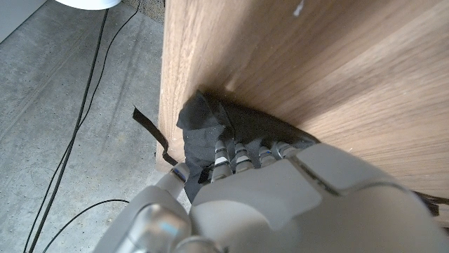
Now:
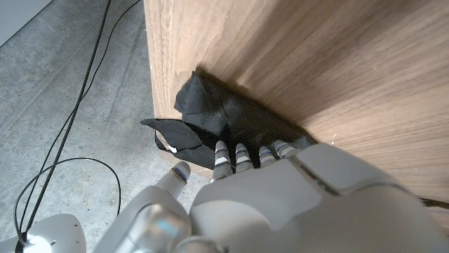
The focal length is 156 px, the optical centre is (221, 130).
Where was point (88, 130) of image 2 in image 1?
[79, 147]
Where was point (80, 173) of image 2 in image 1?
[72, 194]
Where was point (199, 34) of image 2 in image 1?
[222, 63]
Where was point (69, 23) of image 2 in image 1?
[52, 36]
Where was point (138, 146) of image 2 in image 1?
[133, 160]
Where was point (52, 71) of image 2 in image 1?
[36, 87]
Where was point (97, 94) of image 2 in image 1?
[87, 109]
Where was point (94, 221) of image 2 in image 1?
[90, 244]
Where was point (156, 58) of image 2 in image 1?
[169, 83]
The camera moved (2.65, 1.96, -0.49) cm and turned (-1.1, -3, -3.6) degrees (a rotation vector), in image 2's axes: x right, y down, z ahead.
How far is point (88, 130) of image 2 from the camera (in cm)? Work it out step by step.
In image 1: (79, 147)
Lens distortion: small
Corrected for the turn = (79, 147) rotated by (1.1, 3, 3.6) degrees = (93, 135)
Disparity in x = 93 - 88 = 5 px, too small to triangulate
Depth ~ 78.6 cm
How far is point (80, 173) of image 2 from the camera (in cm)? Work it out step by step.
In image 1: (72, 194)
Lens distortion: small, but non-square pixels can throw off triangulation
Depth ~ 73.8 cm
